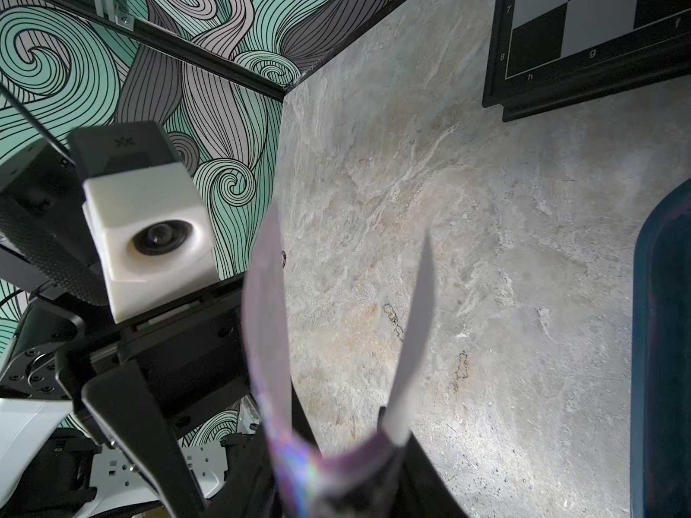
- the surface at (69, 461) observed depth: 34.0 cm
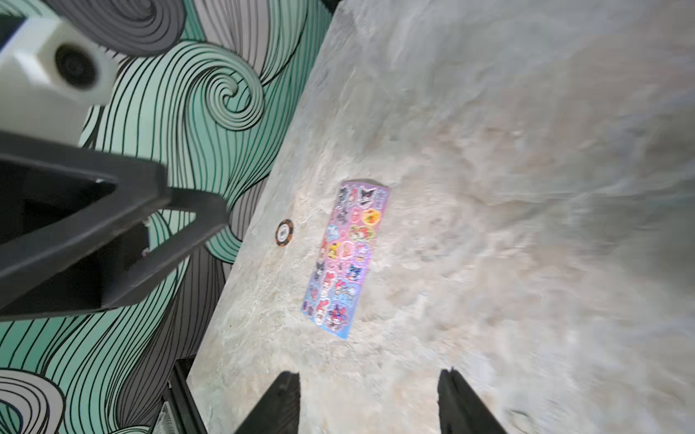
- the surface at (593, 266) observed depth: 18.3 cm
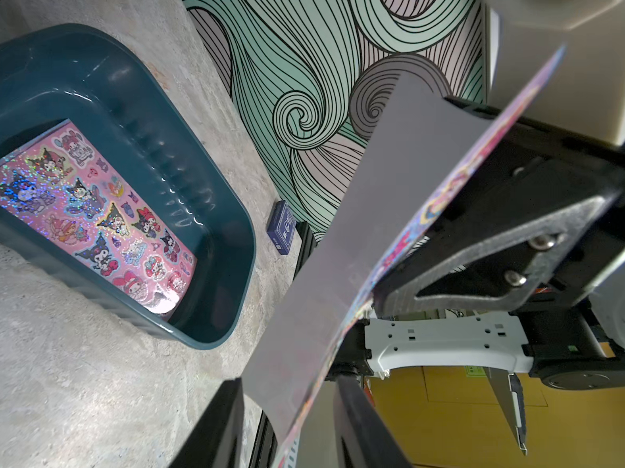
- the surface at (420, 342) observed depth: 40.0 cm
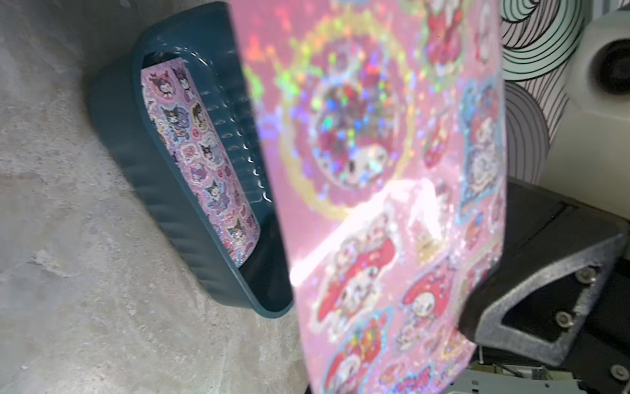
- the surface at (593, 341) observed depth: 14.7 cm
